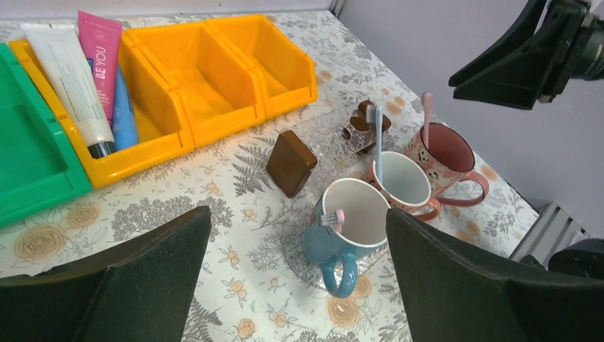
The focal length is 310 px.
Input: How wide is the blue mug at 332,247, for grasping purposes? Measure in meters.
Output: 0.071 meters or so.
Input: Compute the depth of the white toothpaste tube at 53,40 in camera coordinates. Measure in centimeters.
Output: Around 34.2 centimeters.
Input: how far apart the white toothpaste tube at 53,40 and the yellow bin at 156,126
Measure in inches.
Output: 5.5 inches or so.
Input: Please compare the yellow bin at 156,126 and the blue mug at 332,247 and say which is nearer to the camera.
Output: It's the blue mug.
